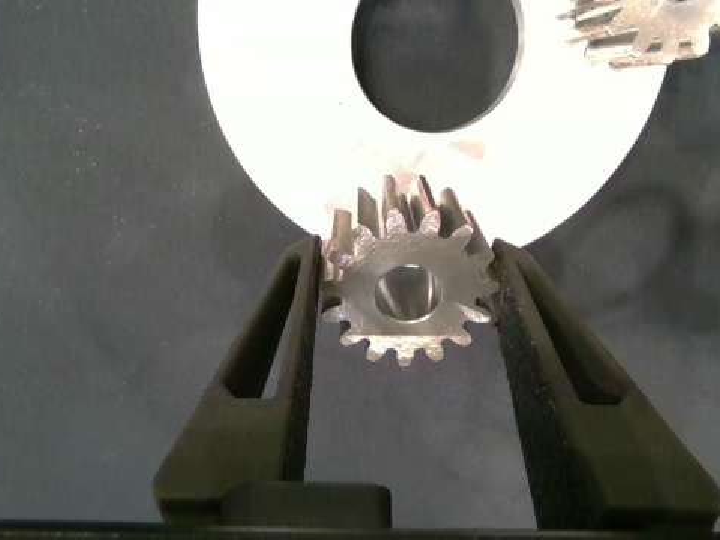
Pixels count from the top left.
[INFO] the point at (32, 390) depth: 7.4 in
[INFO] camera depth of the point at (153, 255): 6.7 in
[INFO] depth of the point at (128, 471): 8.0 in
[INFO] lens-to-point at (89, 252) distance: 6.7 in
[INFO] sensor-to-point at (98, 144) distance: 6.2 in
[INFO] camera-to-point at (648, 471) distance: 2.6 in
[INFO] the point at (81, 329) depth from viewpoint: 7.1 in
